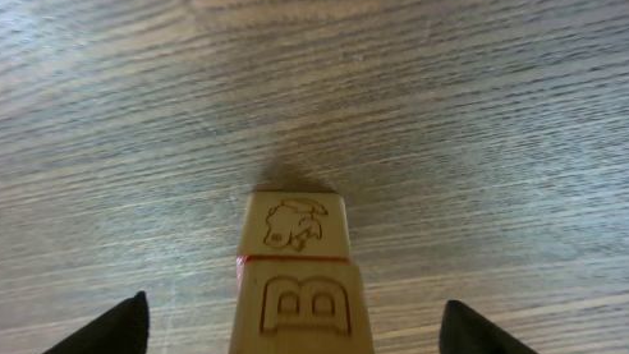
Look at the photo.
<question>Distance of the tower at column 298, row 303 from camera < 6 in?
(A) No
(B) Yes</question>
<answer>(B)</answer>
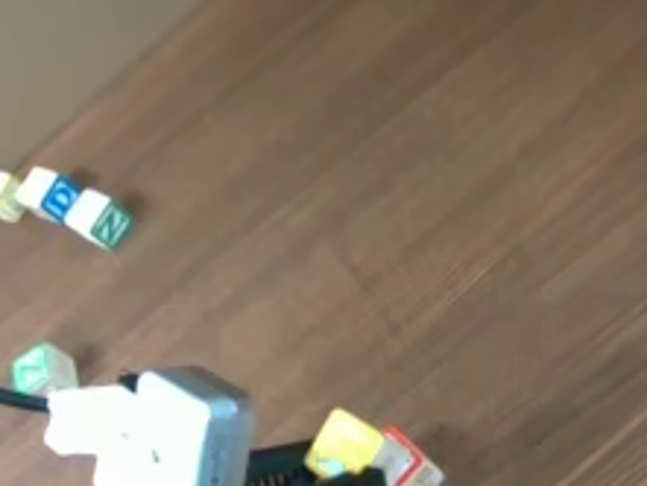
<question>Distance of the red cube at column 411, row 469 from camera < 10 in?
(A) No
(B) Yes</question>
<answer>(A)</answer>
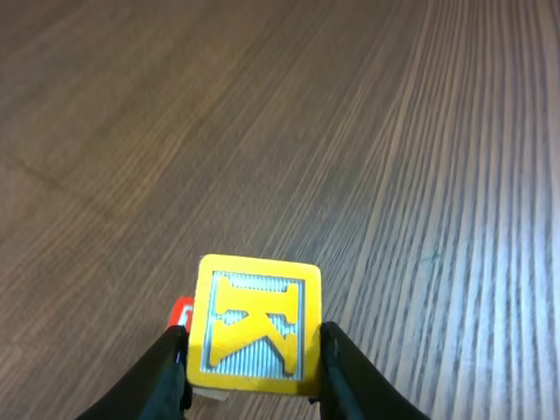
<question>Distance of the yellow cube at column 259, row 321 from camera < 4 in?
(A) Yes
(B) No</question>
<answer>(A)</answer>
